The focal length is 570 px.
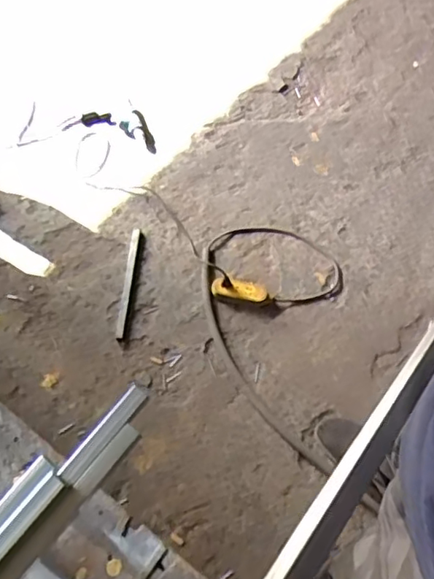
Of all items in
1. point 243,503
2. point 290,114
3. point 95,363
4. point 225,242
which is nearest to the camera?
point 243,503

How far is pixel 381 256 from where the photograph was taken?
1.69 meters

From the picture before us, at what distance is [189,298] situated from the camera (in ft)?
5.30

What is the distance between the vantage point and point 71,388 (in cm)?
150.0

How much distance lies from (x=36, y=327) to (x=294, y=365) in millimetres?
698

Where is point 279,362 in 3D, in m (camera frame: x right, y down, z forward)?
(0.170, 0.192, 1.538)

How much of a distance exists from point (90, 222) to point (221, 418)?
0.89 metres

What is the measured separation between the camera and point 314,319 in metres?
1.60

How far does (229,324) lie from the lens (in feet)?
5.18

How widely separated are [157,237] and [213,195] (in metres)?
0.22

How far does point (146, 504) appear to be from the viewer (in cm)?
137.1

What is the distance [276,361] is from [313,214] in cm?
49.0

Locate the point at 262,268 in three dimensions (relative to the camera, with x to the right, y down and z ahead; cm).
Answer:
(13.5, -6.4, 164.9)

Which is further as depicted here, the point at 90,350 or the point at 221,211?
the point at 221,211

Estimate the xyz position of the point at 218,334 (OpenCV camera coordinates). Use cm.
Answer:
(0.7, 11.9, 156.6)

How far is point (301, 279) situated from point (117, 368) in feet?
1.86

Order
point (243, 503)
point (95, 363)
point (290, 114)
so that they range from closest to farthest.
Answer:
point (243, 503), point (95, 363), point (290, 114)

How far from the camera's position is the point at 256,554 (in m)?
1.35

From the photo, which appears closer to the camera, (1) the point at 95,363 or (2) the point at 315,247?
(1) the point at 95,363

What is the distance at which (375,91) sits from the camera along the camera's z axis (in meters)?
2.00

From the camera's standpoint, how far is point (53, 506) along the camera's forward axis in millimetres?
600

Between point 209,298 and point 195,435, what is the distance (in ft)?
1.20

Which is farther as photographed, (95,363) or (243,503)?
(95,363)
